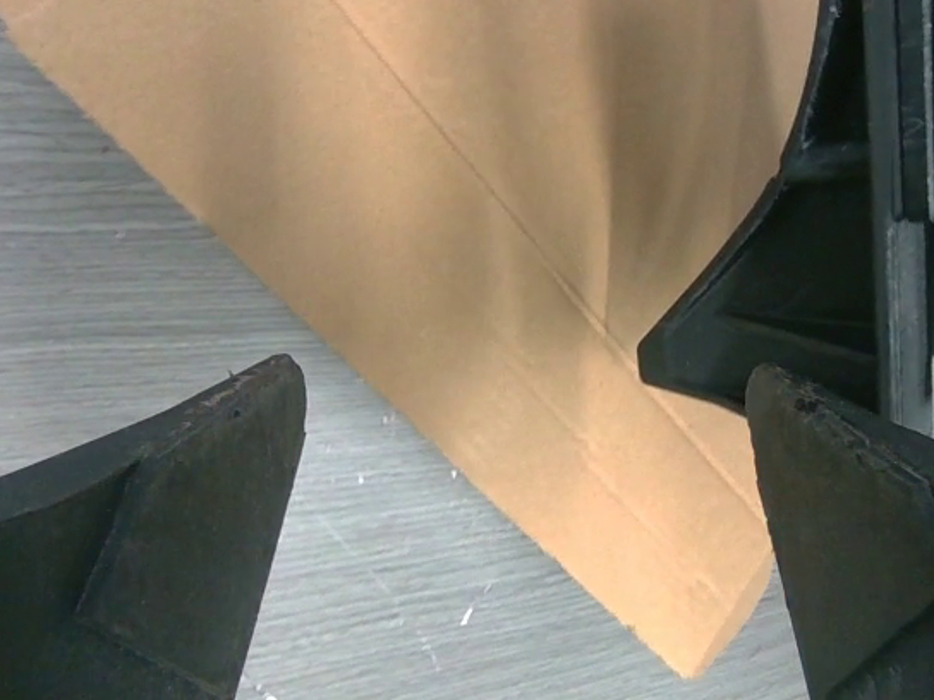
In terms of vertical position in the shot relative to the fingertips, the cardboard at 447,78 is further up.
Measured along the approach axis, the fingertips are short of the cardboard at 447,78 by 13 centimetres.
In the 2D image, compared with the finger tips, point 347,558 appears lower.
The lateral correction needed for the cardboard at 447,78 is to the left.
